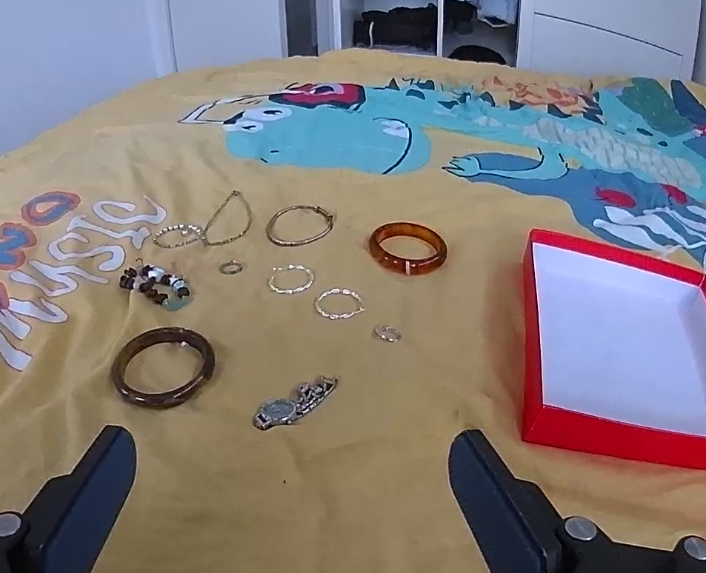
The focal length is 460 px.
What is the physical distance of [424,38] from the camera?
1570 mm

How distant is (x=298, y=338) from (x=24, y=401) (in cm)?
21.5

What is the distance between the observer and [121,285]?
14.86 inches

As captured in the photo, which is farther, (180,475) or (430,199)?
(430,199)

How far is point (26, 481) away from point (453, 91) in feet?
3.242

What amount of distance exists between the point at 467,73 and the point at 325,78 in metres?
0.379

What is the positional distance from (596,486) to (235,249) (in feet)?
1.226

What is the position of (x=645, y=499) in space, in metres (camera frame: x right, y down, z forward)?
(0.194, 0.130, 0.227)

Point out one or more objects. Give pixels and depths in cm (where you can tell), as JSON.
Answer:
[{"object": "amber bangle", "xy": [408, 247]}, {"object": "beaded bracelet", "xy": [155, 285]}, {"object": "empty red box", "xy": [631, 349], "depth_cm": 33.5}, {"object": "silver watch", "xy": [294, 401], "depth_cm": 29.1}, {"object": "dark brown bangle", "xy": [164, 365]}]

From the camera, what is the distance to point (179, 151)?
635mm

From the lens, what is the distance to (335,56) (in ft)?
3.876

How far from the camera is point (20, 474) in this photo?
0.216 metres

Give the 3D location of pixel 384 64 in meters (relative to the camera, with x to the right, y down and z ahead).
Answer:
(0.097, -0.592, 1.118)

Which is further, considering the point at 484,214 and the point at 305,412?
the point at 484,214

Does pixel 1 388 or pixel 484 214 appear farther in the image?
pixel 484 214

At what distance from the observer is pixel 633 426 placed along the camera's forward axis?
0.761 feet

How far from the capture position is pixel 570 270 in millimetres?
404

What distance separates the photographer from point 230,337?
338 millimetres
